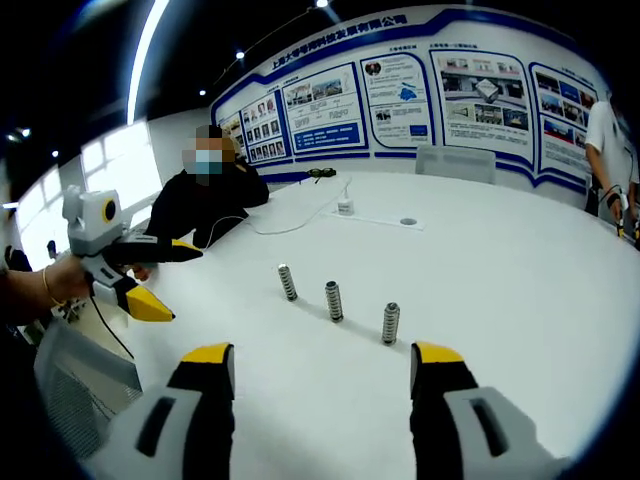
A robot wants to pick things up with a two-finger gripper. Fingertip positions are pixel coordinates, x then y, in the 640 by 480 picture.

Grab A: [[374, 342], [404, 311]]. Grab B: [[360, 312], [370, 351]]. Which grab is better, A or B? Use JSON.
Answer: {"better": "A", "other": "misses"}

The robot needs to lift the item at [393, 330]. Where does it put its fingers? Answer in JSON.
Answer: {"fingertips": [[379, 321], [402, 329]]}

